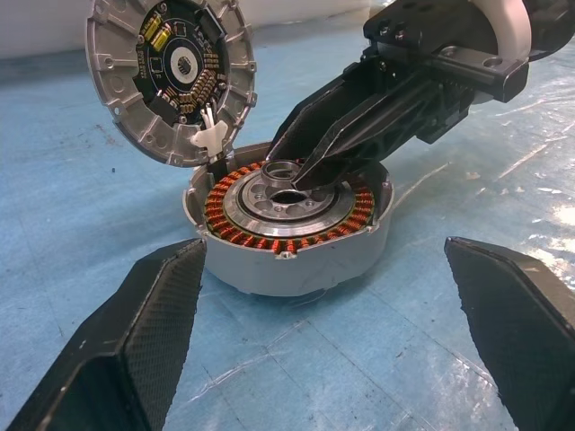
<question>The spot at pixel [334, 402] is how far from the camera, in centimetres? Digits only.</question>
<answer>11.9</answer>
<question>how far between the spot at pixel [334, 402] and the spot at pixel [91, 291]
Use centimetres. Digits only.</question>
<answer>11.6</answer>
<question>Under 10 centimetres from the camera, the spot at pixel [40, 165]?</question>
<answer>nope</answer>
<question>How far does the camera sit from the spot at pixel [453, 250], in centimetres? Digits only.</question>
<answer>10.0</answer>
<question>Identify whichever of the spot at pixel [483, 131] and the spot at pixel [146, 91] lies farther from the camera.</question>
<answer>spot at pixel [483, 131]</answer>
<question>How far back from the lens is the spot at pixel [91, 291], in centimetres? Digits only.</question>
<answer>15.8</answer>
<question>At what distance from the camera does the spot at pixel [151, 154] appear, in centimetres? Digits only.</question>
<answer>15.5</answer>
